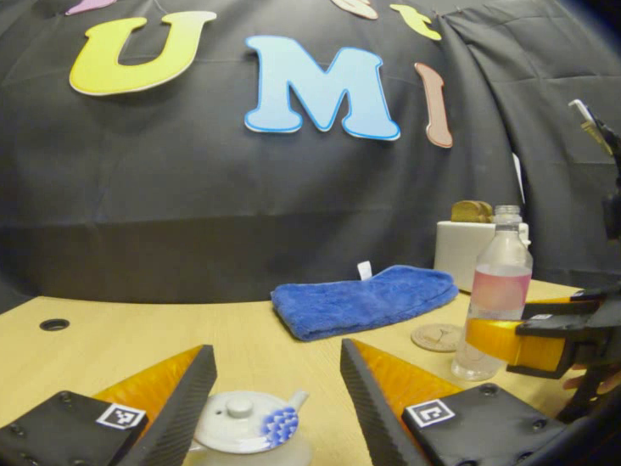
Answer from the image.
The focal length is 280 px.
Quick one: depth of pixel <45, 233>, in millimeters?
363 mm
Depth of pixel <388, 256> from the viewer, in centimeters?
66.1 cm
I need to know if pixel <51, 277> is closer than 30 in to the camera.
yes
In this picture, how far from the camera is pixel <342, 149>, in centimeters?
59.2 cm
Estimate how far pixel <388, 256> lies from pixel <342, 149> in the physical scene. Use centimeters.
31.4 cm
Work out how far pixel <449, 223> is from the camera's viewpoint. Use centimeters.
61.2 cm
